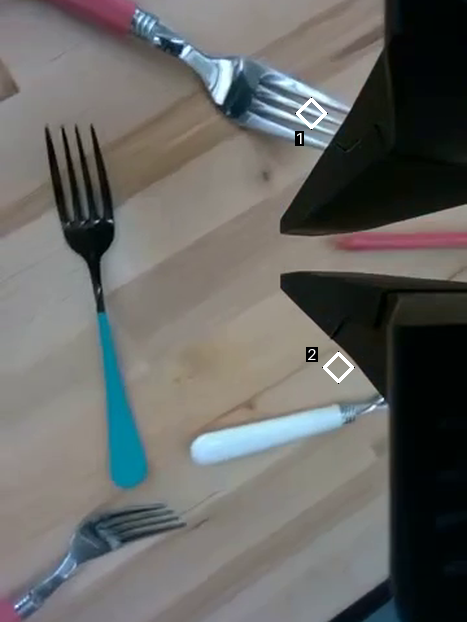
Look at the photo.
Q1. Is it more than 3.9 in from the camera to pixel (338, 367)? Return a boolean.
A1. True

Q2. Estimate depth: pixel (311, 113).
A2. 7.3 in.

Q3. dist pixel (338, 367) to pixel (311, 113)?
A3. 5.2 in.

